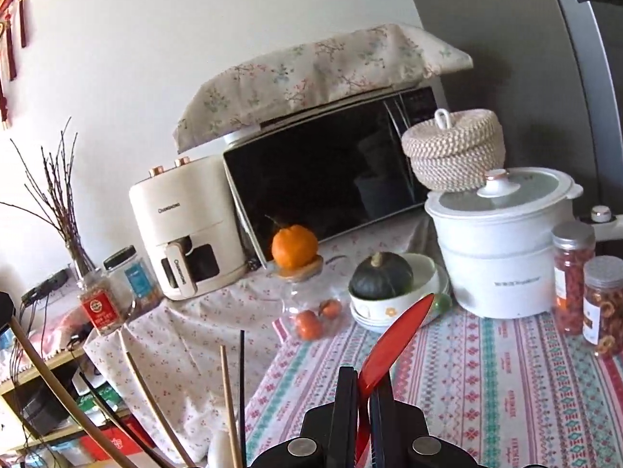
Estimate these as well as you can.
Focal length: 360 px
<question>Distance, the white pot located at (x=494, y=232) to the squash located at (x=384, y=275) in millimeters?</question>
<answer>~193 mm</answer>
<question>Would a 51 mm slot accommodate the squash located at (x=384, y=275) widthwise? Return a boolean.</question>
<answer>False</answer>
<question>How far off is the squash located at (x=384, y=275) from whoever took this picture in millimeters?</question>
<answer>~565 mm</answer>
